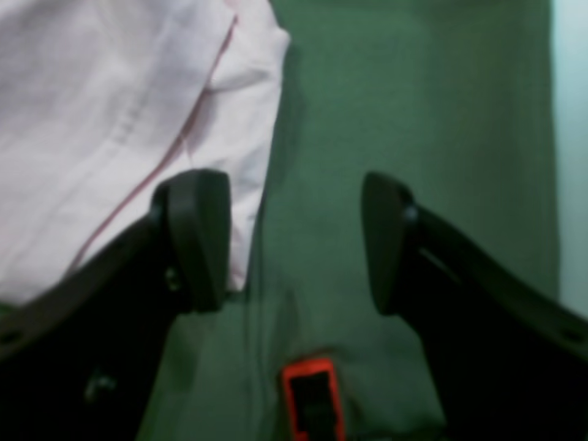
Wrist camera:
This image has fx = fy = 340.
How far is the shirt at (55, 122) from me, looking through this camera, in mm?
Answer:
174
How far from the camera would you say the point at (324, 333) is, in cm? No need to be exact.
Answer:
19
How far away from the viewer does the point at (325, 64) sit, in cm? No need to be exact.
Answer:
19
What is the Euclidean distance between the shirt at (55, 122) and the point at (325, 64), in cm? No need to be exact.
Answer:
15
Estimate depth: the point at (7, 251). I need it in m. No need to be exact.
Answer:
0.16
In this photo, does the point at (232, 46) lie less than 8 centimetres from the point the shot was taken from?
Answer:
No.
